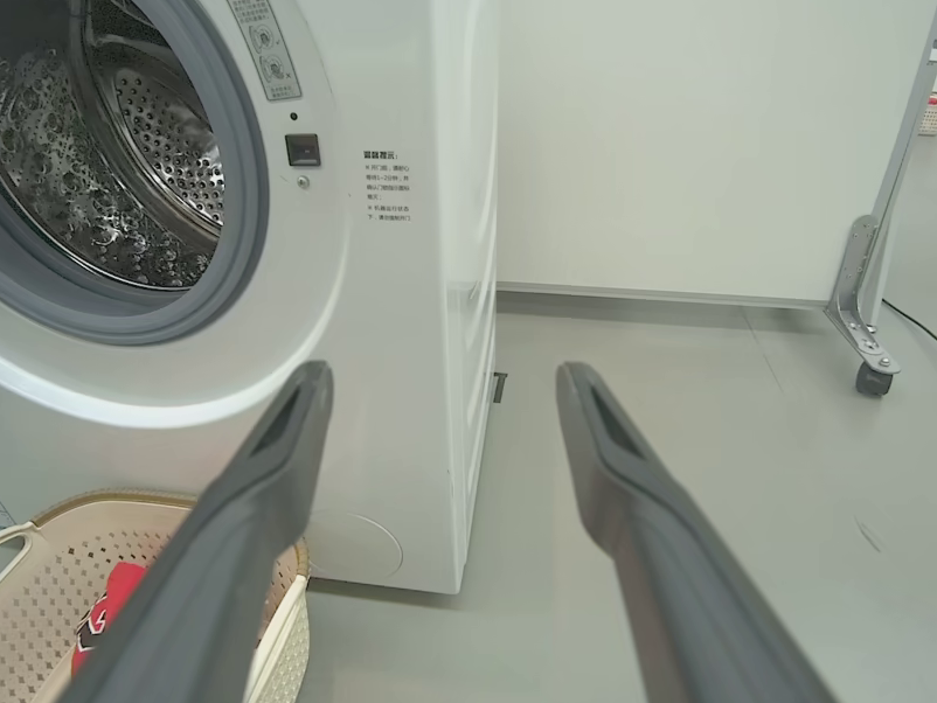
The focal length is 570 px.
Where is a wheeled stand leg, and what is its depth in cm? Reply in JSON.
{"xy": [845, 307], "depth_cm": 92.2}
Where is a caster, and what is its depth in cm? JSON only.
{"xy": [875, 381], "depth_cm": 81.7}
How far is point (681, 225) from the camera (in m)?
0.919
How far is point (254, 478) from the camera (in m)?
0.079
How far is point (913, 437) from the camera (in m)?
0.755
